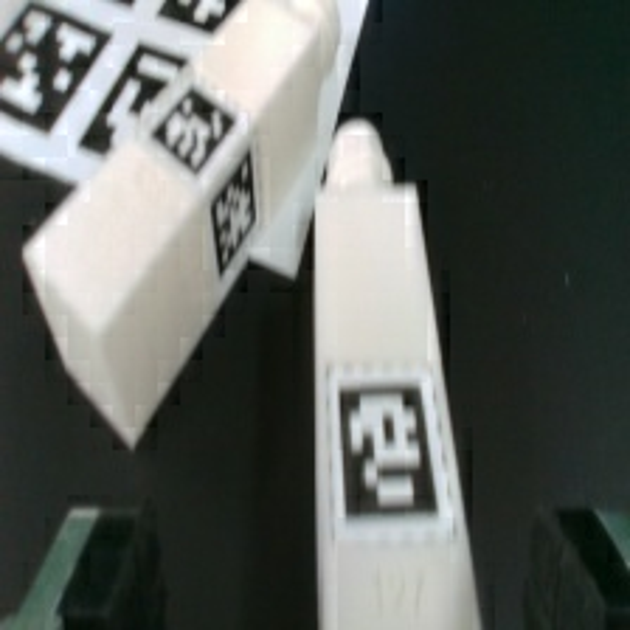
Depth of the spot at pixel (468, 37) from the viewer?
That's 22 cm.
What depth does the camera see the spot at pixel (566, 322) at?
It's roughly 15 cm from the lens.
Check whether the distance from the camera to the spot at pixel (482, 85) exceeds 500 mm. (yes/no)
no
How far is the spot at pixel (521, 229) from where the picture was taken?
Approximately 17 cm.
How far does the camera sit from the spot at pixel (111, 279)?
11 cm from the camera.
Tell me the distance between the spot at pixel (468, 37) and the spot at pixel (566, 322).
Straight line: 11 cm.
